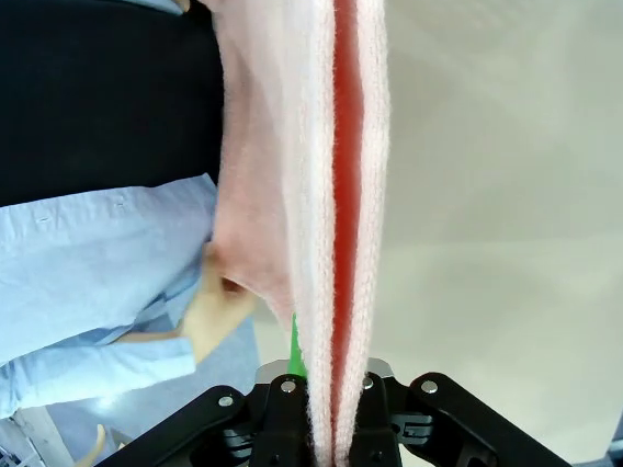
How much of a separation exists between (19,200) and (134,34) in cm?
21.3

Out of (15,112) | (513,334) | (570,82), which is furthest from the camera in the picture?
(513,334)

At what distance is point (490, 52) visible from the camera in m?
0.399

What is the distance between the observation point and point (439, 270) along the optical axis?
486 millimetres

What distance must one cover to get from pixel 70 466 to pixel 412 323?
387.3cm

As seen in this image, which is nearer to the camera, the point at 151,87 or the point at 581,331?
the point at 151,87

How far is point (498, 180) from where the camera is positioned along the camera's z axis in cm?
43.6

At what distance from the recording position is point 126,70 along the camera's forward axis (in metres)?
0.359

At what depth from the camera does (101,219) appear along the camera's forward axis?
337mm

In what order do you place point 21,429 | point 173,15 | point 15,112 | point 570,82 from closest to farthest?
point 15,112 → point 570,82 → point 173,15 → point 21,429

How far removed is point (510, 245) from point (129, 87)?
1.560ft

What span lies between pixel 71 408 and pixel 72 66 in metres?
2.966

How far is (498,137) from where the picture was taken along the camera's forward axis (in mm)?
424

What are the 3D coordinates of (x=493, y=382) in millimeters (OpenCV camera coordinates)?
(259, 214, 502)

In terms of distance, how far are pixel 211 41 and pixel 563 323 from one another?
60.5cm

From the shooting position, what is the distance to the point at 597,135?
38.3 cm

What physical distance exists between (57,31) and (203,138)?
228 millimetres

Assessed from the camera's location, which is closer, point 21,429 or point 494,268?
point 494,268

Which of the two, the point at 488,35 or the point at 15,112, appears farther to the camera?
the point at 488,35

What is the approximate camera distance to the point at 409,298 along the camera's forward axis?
0.507 meters

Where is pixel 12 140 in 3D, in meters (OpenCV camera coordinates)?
(-0.256, -0.078, 0.265)

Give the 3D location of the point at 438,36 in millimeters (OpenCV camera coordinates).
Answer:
(148, -233, 413)

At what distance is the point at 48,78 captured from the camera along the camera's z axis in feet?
0.932
